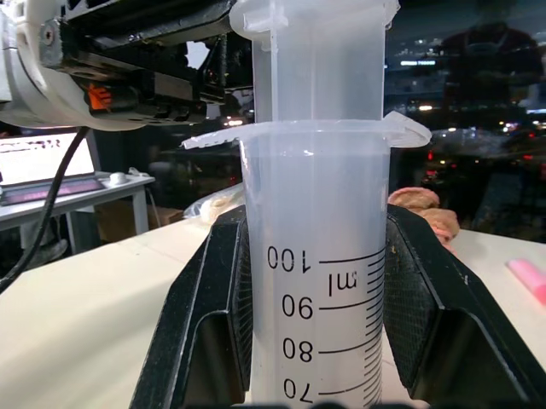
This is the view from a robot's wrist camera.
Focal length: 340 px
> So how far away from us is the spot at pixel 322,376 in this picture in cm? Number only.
7.4
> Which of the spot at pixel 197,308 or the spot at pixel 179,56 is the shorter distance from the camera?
spot at pixel 197,308
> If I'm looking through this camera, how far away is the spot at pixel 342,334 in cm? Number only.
7.3
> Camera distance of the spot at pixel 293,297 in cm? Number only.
7.2
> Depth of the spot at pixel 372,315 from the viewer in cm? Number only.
7.5
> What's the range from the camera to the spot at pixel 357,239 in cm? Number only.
7.0
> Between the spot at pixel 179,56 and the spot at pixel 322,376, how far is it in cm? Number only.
11.5
